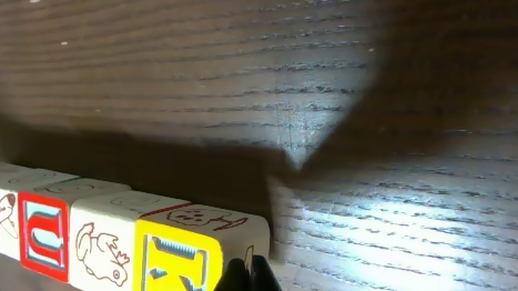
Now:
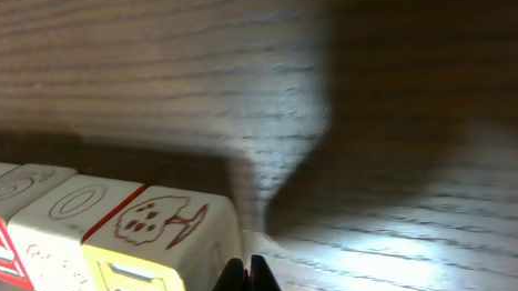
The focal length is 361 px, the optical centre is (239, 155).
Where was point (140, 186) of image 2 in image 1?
[187, 202]
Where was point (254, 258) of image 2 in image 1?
on the gripper
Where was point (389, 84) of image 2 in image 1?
[405, 125]
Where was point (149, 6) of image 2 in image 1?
[200, 50]
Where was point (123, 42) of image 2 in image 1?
[176, 79]
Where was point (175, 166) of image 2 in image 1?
[216, 183]
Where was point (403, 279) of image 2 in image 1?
[416, 290]
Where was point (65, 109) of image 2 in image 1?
[121, 131]
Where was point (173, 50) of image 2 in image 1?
[219, 87]
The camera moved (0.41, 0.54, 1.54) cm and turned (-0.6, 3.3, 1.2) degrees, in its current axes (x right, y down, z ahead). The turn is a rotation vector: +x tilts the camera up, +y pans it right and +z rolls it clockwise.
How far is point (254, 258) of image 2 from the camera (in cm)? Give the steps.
Same point in image 1: it moves with the camera, so can't triangulate
Depth by eye ≈ 9.0 cm
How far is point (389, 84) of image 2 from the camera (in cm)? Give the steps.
Same point in image 1: (405, 125)
Lens distortion: small
Without the rotation = (405, 125) rotated by (0.6, -3.3, -1.2) degrees = (380, 119)
Parallax in y = 119 − 84 = 35 px
Pixels from centre = 119 − 155 = -36 px
Depth = (focal length × move down − pixels from centre × move ahead) / parallax = (361 × 0.54 − (-36) × 1.54) / 35 = (194.94 − (-55.44)) / 35 = 250.38 / 35 = 7.2 cm
